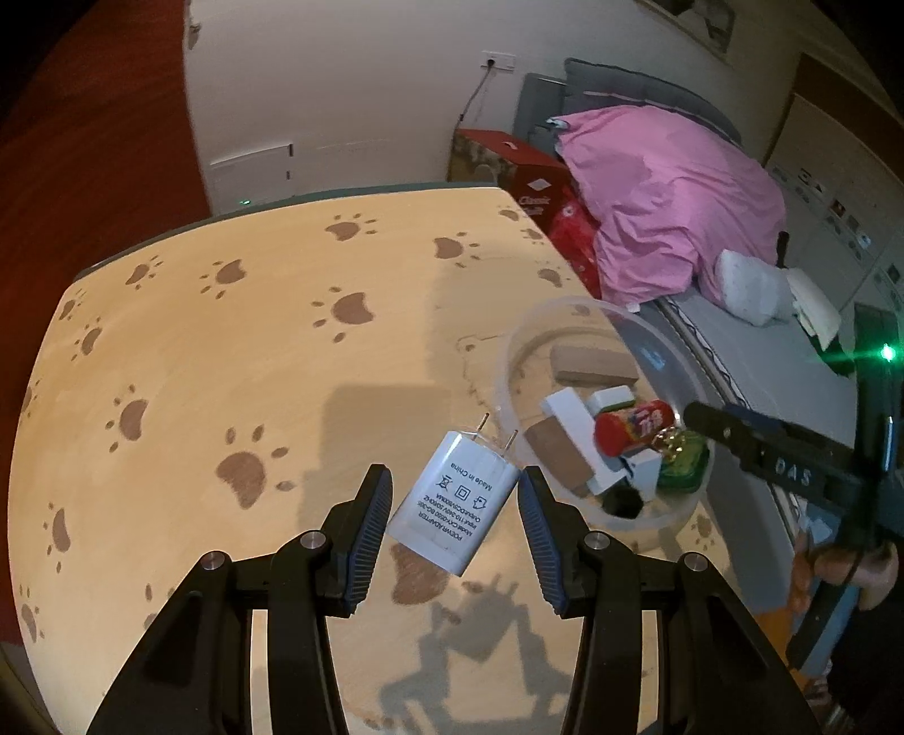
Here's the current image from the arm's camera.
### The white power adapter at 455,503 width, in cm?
2.8 centimetres.

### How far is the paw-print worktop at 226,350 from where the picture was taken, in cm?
27.3 centimetres.

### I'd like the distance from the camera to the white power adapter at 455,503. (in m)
0.107 metres.

